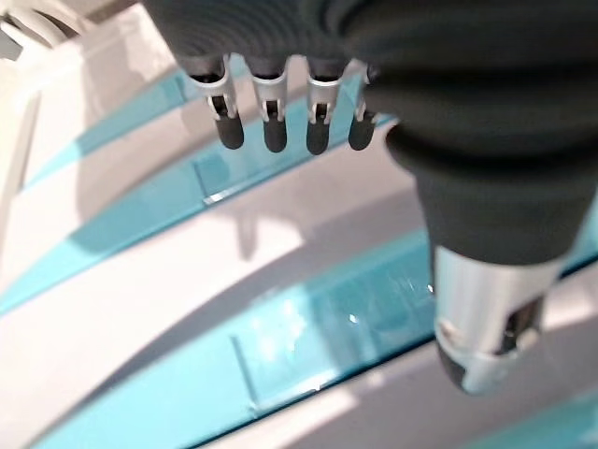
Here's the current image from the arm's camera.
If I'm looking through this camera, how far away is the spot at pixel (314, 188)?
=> It's about 183 millimetres away.
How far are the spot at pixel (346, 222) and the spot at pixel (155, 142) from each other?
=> It comes to 186 millimetres.
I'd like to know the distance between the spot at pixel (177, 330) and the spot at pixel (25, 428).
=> I'd say 106 millimetres.
